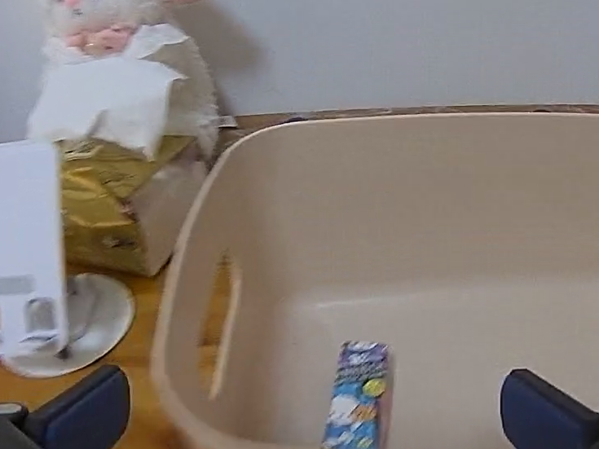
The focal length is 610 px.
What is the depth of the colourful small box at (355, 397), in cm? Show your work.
True span ≈ 2.7 cm
Opposite edges: (331, 394), (386, 403)
Span in the image = √((386 − 331)² + (403 − 394)²) = 56 px
Distance from the camera = focal length × true span ÷ span in the image = 610 × 2.7 ÷ 56 = 29.4 cm
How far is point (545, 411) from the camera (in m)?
0.116
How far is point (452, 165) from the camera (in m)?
0.320
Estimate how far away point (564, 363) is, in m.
0.314
